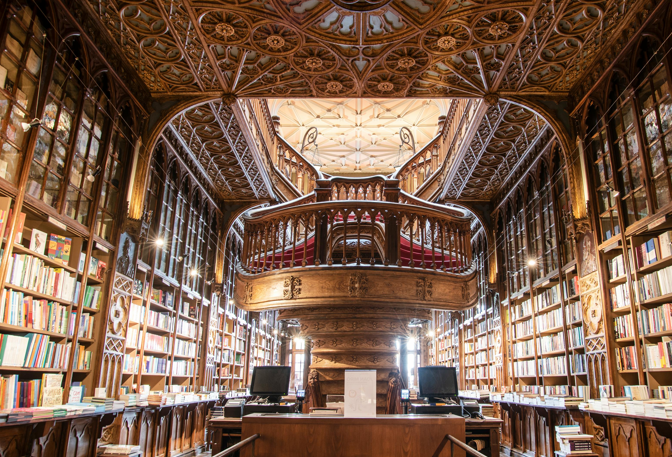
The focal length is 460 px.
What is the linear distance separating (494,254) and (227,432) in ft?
22.2

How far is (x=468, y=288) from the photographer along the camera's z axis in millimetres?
5717

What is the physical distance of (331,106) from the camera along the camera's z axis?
655 inches

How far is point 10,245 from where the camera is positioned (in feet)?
12.6

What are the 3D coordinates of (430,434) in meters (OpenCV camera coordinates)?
(0.67, 1.45, 3.23)

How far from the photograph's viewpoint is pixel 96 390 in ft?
16.0

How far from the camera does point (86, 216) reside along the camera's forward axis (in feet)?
16.8

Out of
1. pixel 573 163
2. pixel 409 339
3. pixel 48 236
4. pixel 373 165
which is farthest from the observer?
pixel 373 165

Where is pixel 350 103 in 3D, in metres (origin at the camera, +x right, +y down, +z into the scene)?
(0.53, -4.50, 16.68)

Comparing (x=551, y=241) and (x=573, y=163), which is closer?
(x=573, y=163)

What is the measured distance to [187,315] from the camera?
8336 millimetres

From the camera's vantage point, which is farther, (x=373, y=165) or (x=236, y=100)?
(x=373, y=165)

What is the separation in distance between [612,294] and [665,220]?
128cm

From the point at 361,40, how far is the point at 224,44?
158cm

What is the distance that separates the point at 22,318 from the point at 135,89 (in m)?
3.28

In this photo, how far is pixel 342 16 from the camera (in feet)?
16.5

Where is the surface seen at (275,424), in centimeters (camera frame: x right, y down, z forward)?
(-43, 140, 335)

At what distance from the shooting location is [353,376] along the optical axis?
3.52 metres

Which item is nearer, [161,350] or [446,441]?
[446,441]

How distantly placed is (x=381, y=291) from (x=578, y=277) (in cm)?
269

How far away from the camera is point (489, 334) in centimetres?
982

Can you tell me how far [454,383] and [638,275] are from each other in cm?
241

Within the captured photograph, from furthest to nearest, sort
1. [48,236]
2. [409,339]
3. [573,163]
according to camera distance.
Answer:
[409,339]
[573,163]
[48,236]
